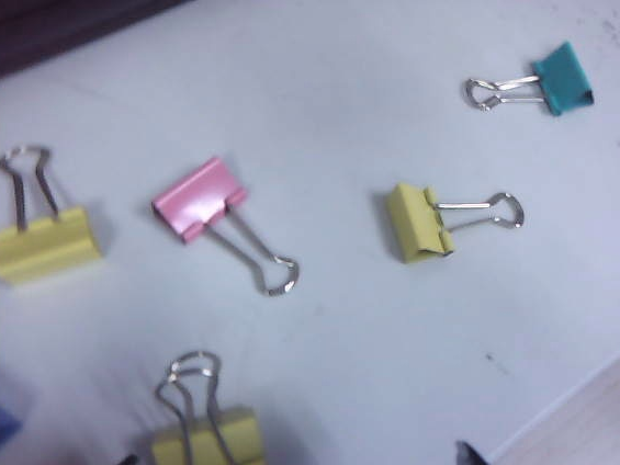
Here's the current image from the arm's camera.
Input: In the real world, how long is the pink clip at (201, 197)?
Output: 2.6 cm
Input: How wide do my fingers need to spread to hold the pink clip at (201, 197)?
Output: 1.6 cm
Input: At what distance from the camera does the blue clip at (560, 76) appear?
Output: 19.5 cm
